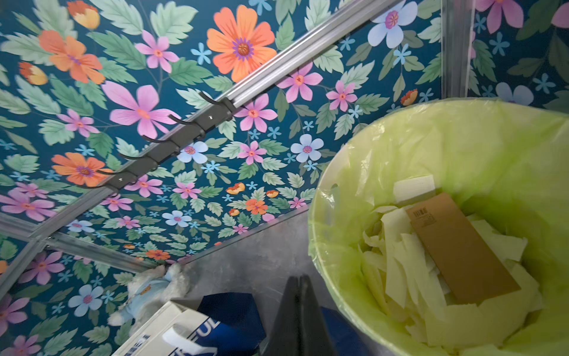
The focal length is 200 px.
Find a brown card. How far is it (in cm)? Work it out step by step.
Pixel: (477, 276)
Opposite edges: (438, 268), (480, 237)
Size in pixels = sqrt((480 - 438)^2 + (268 - 237)^2) = 52 px
Actual size ≈ 7.0 cm
Distance = focal length * actual size / size in pixels = 200 * 7.0 / 52 = 26.9 cm
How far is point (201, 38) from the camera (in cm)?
33.4
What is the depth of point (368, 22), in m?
0.339
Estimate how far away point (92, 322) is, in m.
0.661
